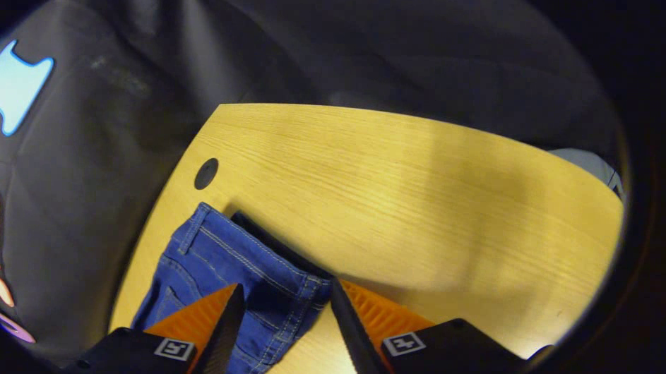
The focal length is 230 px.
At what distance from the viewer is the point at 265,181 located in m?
0.251

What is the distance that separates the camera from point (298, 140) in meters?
0.260

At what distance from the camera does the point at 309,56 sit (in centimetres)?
46.6

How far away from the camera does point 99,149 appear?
0.232m

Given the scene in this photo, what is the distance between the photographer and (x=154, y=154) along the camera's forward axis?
33.7 centimetres

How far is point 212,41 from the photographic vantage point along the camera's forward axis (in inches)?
13.79

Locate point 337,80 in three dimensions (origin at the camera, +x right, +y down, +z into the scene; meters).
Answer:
(0.022, -0.305, 0.519)

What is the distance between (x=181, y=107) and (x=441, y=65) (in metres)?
0.548

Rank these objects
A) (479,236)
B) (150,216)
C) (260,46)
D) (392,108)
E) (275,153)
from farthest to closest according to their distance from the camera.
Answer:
(392,108) > (260,46) > (150,216) > (275,153) > (479,236)

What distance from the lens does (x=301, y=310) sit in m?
0.147

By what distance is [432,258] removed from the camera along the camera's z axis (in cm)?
14.5

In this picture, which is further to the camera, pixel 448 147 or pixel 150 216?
pixel 150 216

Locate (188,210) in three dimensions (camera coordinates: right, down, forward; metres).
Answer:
(-0.219, 0.041, 0.292)

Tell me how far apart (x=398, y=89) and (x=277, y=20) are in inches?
13.33

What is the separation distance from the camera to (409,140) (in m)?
0.202

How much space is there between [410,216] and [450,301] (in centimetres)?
8.1

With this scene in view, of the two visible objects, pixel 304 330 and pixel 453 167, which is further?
pixel 453 167

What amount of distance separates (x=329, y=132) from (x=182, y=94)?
34.9cm

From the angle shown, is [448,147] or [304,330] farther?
[448,147]

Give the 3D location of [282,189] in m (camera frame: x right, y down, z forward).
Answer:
(-0.053, 0.003, 0.235)

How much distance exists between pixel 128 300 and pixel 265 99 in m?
0.621

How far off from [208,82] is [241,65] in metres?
0.091

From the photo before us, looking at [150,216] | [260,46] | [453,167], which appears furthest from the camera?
[260,46]
